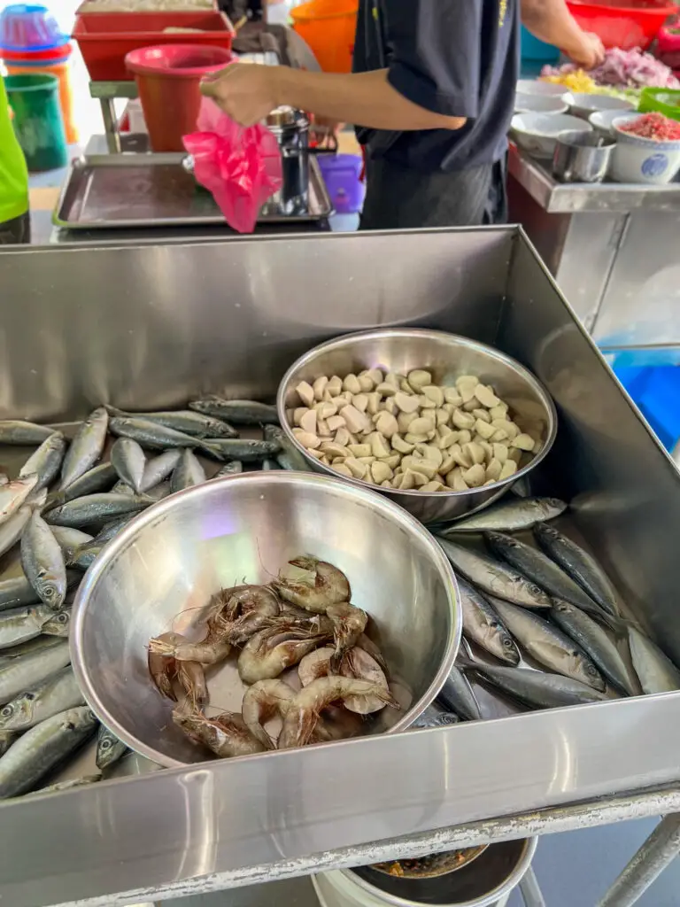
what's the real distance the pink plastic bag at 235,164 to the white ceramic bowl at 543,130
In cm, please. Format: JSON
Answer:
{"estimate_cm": 64.7}
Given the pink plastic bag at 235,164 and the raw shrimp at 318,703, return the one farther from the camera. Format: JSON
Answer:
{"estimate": "pink plastic bag"}
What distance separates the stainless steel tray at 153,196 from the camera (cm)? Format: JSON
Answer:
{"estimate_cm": 158.7}
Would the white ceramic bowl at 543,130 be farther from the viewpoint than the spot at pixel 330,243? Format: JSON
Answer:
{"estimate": true}
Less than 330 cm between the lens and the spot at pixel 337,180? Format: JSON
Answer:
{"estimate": true}
